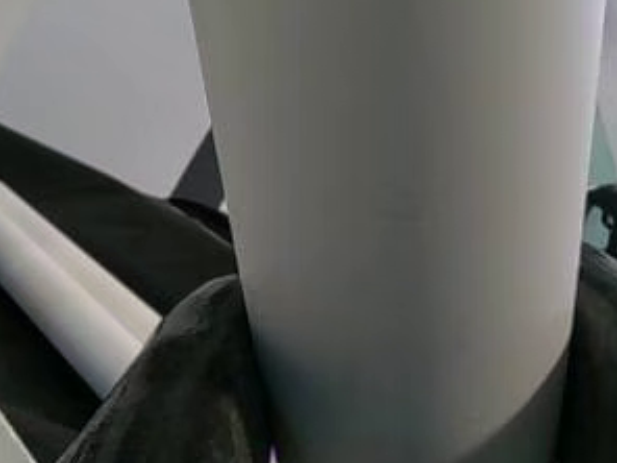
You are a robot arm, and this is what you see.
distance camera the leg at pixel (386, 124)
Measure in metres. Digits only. 0.066
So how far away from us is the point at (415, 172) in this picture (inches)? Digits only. 2.6
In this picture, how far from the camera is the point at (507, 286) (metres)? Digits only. 0.071
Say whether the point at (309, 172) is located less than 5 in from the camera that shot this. Yes.
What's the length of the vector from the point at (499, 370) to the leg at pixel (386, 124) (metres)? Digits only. 0.025
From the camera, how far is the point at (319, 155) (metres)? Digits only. 0.068
